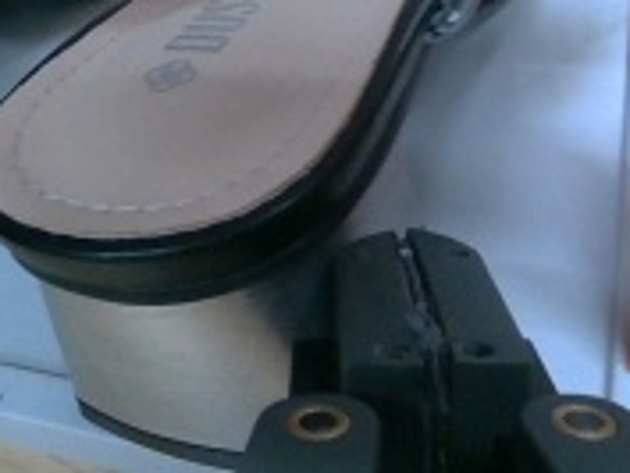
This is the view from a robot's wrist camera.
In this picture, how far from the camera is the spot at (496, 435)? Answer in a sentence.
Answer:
The range from the camera to the spot at (496, 435) is 7.5 cm.
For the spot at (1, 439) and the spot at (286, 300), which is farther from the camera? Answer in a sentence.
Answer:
Seen from the camera, of the spot at (1, 439) and the spot at (286, 300) the further one is the spot at (1, 439).
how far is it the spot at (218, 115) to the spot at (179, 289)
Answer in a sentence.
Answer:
Measured in 3D, the distance from the spot at (218, 115) to the spot at (179, 289) is 2.1 cm.
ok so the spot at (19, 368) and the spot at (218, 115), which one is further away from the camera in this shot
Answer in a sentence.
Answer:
Of the spot at (19, 368) and the spot at (218, 115), the one sitting further away is the spot at (19, 368).
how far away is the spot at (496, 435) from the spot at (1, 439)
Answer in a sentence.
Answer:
The spot at (1, 439) and the spot at (496, 435) sit about 10.2 cm from each other.
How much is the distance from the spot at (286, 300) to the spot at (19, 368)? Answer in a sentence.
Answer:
The 3D distance between the spot at (286, 300) and the spot at (19, 368) comes to 7.5 cm.
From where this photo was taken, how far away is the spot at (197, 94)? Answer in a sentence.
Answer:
The distance between the lens and the spot at (197, 94) is 9.0 cm.
